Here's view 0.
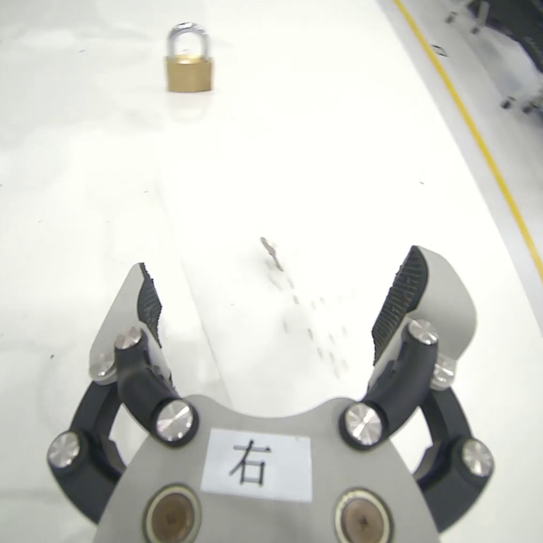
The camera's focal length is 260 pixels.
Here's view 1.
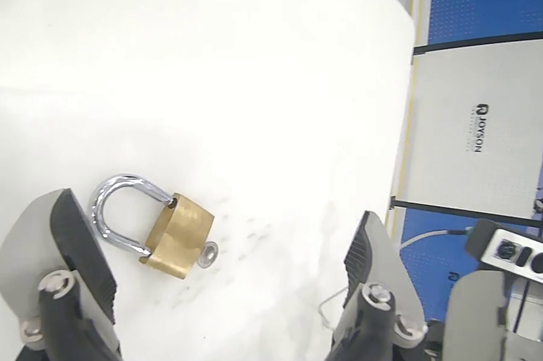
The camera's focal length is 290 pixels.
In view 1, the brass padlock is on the left.
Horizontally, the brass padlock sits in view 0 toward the left.
